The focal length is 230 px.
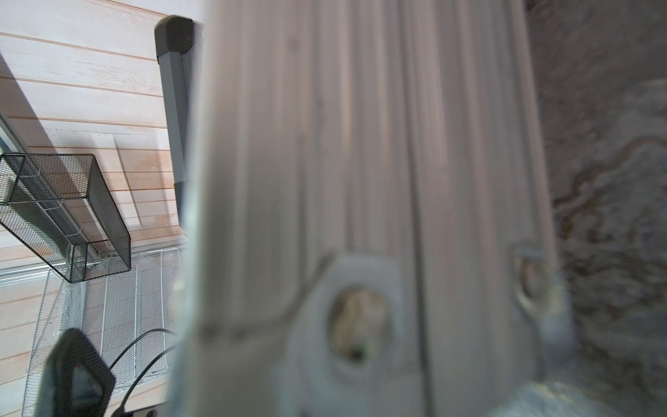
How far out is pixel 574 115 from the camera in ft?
0.208

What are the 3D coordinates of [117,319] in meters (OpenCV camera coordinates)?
(-0.569, 0.296, 0.655)

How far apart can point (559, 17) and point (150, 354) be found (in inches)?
35.10

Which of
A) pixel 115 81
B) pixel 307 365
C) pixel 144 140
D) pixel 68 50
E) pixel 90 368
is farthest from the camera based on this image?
pixel 144 140

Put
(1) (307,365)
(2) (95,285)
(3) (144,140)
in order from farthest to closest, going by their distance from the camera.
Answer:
(2) (95,285)
(3) (144,140)
(1) (307,365)

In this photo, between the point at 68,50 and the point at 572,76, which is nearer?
the point at 572,76

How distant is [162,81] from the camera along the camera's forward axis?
0.776 ft

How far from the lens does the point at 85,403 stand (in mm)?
112

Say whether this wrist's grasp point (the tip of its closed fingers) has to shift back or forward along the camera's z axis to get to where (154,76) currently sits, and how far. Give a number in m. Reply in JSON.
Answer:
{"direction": "forward", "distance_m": 0.362}

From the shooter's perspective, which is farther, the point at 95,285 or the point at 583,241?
the point at 95,285

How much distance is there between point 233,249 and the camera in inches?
2.10

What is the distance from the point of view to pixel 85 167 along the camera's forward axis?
18.95 inches

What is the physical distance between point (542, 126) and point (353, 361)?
0.083 m

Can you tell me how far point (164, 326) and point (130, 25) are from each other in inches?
27.19

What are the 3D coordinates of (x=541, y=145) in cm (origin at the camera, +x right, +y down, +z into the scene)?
(6.8, -1.7, 7.2)

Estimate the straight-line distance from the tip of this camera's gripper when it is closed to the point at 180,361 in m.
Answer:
0.058

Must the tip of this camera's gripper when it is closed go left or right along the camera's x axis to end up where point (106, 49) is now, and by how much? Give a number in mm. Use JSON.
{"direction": "left", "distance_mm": 371}

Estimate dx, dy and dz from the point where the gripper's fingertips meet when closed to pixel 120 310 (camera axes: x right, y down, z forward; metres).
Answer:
(-0.574, 0.227, 0.573)

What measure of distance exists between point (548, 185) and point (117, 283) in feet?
3.111

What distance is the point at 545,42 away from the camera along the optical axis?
67 millimetres

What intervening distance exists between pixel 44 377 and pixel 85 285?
0.827 m

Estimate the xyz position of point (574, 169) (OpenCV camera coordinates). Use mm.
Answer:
(70, -10, 65)

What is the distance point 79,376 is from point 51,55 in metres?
0.533

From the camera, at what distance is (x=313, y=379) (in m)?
0.053

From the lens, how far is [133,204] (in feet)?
2.240

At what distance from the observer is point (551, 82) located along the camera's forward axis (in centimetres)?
6.6

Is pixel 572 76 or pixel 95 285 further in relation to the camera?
pixel 95 285
